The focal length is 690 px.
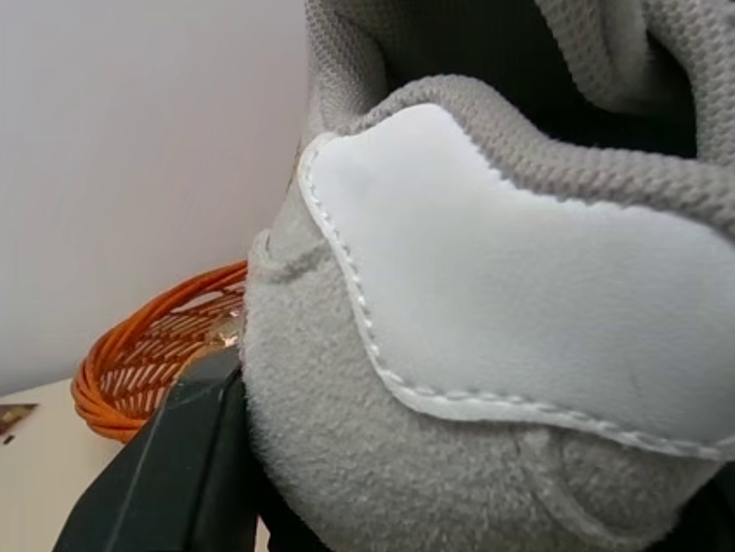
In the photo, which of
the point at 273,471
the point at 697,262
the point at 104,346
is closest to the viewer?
the point at 697,262

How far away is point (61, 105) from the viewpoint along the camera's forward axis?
1.852 feet

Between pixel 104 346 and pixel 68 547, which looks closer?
pixel 68 547

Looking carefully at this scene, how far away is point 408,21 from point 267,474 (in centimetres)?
5.8

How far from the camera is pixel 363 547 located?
0.068 m

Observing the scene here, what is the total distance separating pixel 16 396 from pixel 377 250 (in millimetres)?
597

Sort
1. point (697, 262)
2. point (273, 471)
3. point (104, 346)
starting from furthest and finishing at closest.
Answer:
1. point (104, 346)
2. point (273, 471)
3. point (697, 262)

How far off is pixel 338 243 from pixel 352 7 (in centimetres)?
3.6

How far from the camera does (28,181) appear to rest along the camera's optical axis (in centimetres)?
56.9

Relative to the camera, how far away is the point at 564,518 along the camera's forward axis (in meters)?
0.058

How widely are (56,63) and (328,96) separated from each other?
0.547 metres

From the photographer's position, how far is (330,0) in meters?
0.092

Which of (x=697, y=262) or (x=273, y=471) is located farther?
(x=273, y=471)

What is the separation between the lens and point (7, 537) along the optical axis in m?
0.398

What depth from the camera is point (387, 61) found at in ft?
0.309

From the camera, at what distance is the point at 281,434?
0.242ft

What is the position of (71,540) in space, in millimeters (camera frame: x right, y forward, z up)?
(-28, 63, -25)

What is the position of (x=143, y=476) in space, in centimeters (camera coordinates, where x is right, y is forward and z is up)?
(-2.3, 6.7, -2.0)

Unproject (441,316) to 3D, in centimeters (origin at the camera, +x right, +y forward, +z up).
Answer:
(0.7, 6.3, -0.4)

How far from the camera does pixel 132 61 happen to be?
0.573 metres

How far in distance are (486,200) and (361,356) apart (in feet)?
0.063
